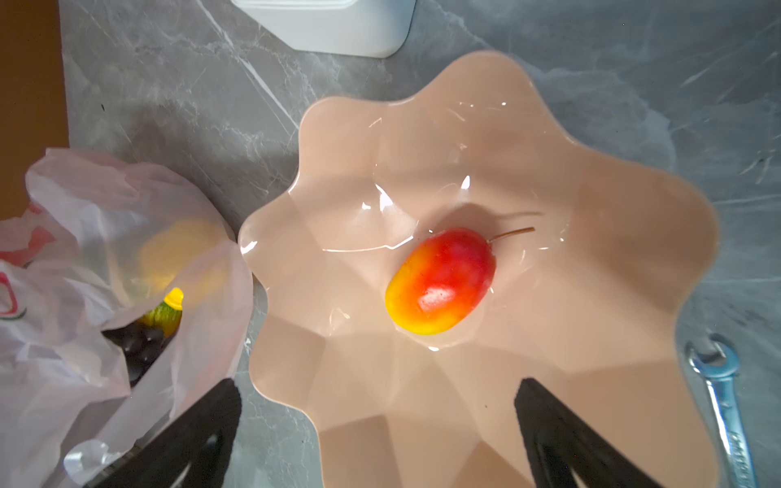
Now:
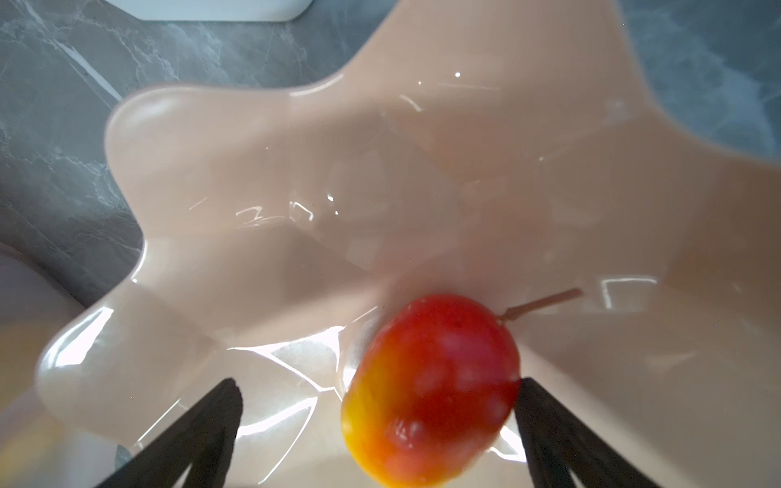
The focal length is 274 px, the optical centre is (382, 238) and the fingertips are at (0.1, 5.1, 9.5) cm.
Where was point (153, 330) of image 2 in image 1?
[291, 226]
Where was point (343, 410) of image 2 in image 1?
[389, 285]
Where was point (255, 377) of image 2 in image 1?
[335, 270]
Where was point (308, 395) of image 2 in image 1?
[364, 289]
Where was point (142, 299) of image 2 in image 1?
[289, 205]
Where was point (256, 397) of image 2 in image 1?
[334, 282]
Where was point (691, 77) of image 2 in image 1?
[627, 112]
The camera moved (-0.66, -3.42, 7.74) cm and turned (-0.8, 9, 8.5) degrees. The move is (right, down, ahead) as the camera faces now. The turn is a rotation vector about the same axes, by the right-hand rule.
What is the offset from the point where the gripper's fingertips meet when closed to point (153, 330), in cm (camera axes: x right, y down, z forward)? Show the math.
Match in image 1: (291, 226)
Lens distortion: small
With the camera's turn undone = (291, 226) rotated by (0.8, -9, -8.5) degrees = (239, 239)
Parallax in y = 239 − 330 = -91 px
Pixels from centre = 239 − 238 = 1 px
Depth = (focal length × move down − pixels from centre × move ahead) / parallax = (274 × (-3.42) − 1 × 7.74) / (-91) = (-937.08 − 7.74) / (-91) = -944.82 / (-91) = 10.4 cm
Right of the camera ≈ -8.7 cm
Down from the camera ≈ 3.3 cm
Offset = (right, down, depth) − fingertips = (-8.7, 3.3, 10.4) − (0.1, 5.1, 9.5) = (-8.8, -1.8, 0.9) cm
Is that point where the fingertips would close? no
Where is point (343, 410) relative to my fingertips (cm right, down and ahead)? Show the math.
Match in image 1: (389, 285)
Lens distortion: small
With the camera's turn undone = (389, 285) rotated by (0.8, -9, -8.5) degrees = (353, 283)
Parallax in y = 283 − 410 = -127 px
Pixels from centre = 283 − 238 = 45 px
Depth = (focal length × move down − pixels from centre × move ahead) / parallax = (274 × (-3.42) − 45 × 7.74) / (-127) = (-937.08 − 348.3) / (-127) = -1285.38 / (-127) = 10.1 cm
Right of the camera ≈ -1.4 cm
Down from the camera ≈ 5.9 cm
Offset = (right, down, depth) − fingertips = (-1.4, 5.9, 10.1) − (0.1, 5.1, 9.5) = (-1.5, 0.8, 0.6) cm
Is that point where the fingertips would close? maybe
